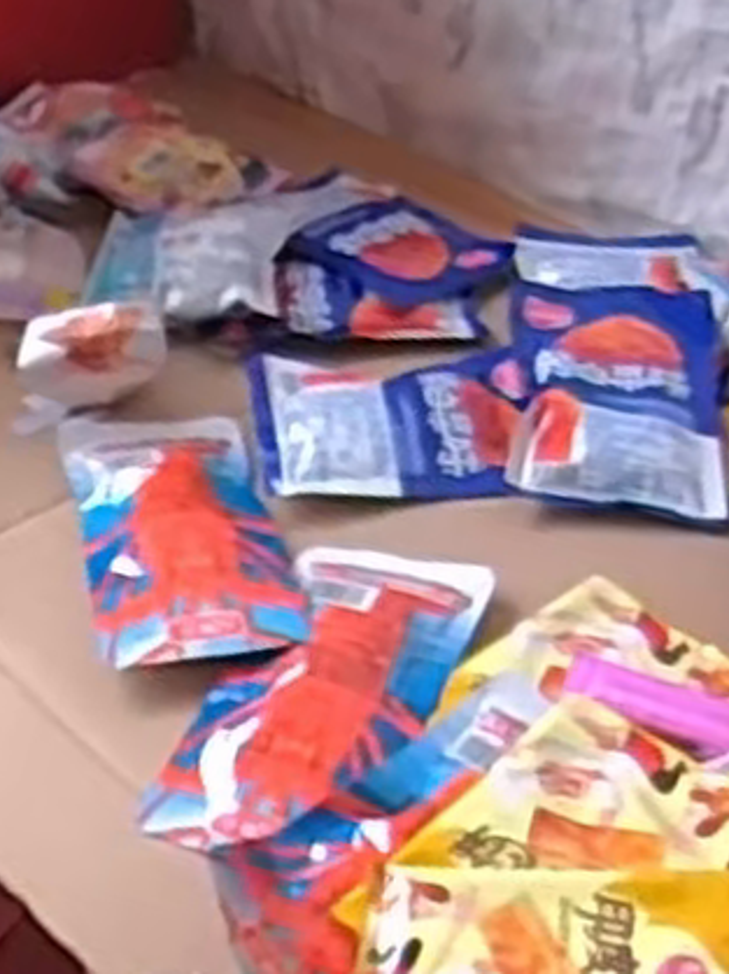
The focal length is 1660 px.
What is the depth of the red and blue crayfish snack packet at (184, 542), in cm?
83.5
